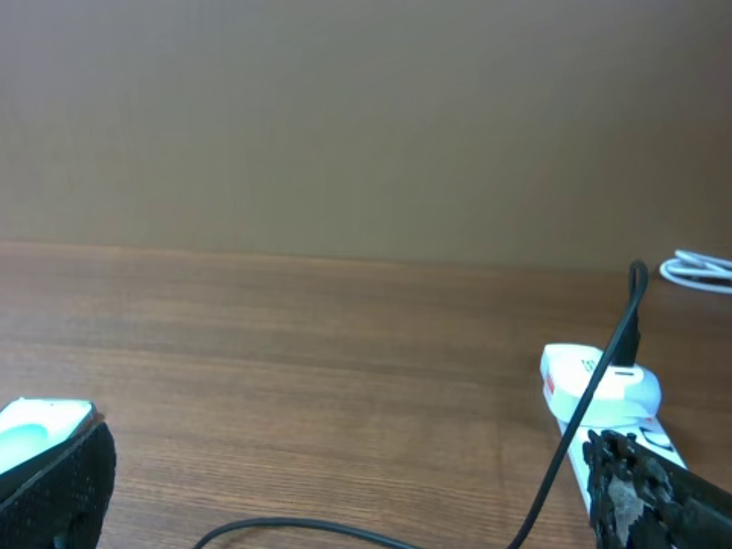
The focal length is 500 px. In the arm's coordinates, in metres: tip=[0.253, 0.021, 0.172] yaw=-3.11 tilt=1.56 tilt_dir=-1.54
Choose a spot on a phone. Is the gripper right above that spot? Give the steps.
Phone: pixel (38, 421)
Where the gripper would land: below the image
Gap right in the image ≈ -0.225 m
Gap up in the image ≈ 0.201 m
Image right, in the arm's axes = (cos(yaw), sin(yaw)) = (cos(-3.11), sin(-3.11)) = (-1.000, -0.032)
Image up, in the arm's axes = (-sin(yaw), cos(yaw)) = (0.032, -1.000)
Move = gap right × image right + gap up × image up = -0.225 × (-1.000, -0.032) + 0.201 × (0.032, -1.000) = (0.231, -0.194) m
Goal = tip + move = (0.253, 0.021) + (0.231, -0.194) = (0.484, -0.173) m
Length of the move = √(0.231² + (-0.194)²) = 0.302 m
Lined up (within 0.02 m)? 0.302 ≥ 0.02, so no
